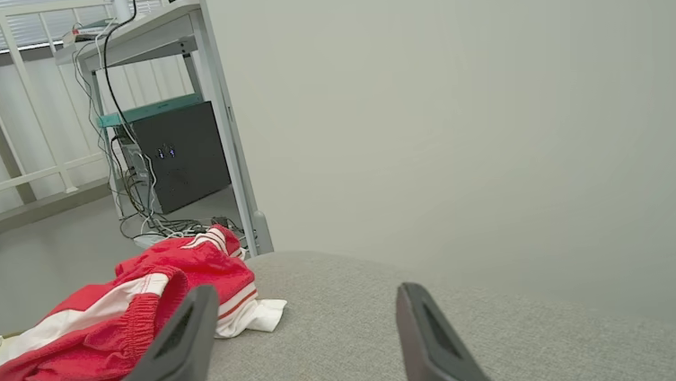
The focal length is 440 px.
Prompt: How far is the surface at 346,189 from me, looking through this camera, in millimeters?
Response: Its depth is about 906 mm.

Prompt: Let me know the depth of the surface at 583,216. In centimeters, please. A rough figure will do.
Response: That's 63 cm.

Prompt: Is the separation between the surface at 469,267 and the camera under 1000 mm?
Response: Yes

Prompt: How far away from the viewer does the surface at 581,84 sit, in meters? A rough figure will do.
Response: Approximately 0.59 m.

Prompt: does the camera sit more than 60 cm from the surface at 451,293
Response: No

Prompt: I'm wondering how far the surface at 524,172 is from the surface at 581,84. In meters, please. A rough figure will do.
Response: 0.13 m

